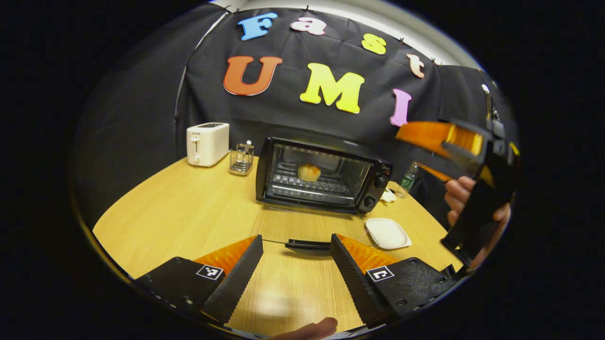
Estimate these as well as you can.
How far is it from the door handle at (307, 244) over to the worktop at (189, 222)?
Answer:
Approximately 25.0cm.
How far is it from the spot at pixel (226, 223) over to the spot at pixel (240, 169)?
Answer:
Approximately 24.3cm.
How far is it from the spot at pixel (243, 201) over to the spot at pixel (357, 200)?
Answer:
Approximately 29.7cm.
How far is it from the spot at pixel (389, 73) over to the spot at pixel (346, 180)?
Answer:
Approximately 82.1cm.
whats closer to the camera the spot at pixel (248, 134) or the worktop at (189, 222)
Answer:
The worktop at (189, 222).
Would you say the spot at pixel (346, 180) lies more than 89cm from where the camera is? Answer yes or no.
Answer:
No.
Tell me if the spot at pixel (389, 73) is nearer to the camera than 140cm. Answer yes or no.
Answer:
Yes.
